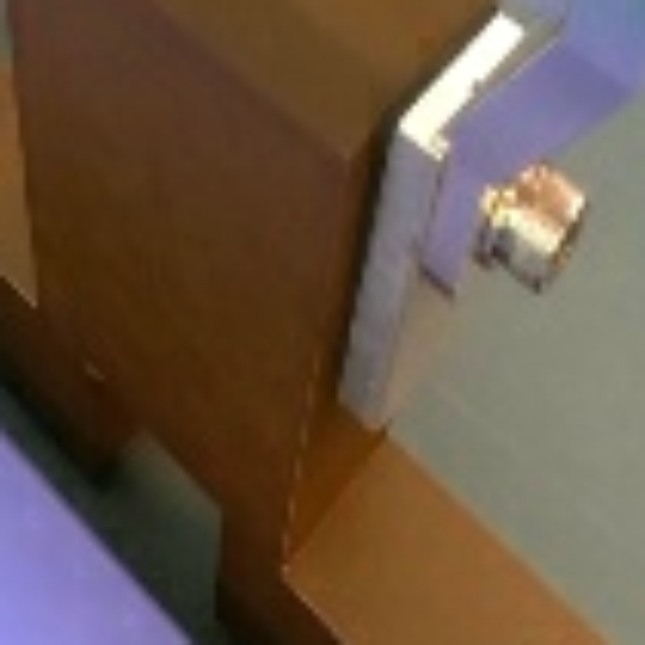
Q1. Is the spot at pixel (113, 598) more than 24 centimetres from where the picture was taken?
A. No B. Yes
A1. A

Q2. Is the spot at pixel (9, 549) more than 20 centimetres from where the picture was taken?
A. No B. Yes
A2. A

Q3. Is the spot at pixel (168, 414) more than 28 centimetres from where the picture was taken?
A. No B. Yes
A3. A

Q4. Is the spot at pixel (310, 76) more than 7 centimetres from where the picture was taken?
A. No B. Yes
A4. B

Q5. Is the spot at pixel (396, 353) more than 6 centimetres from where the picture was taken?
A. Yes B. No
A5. A

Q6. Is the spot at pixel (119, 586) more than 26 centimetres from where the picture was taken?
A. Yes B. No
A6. B

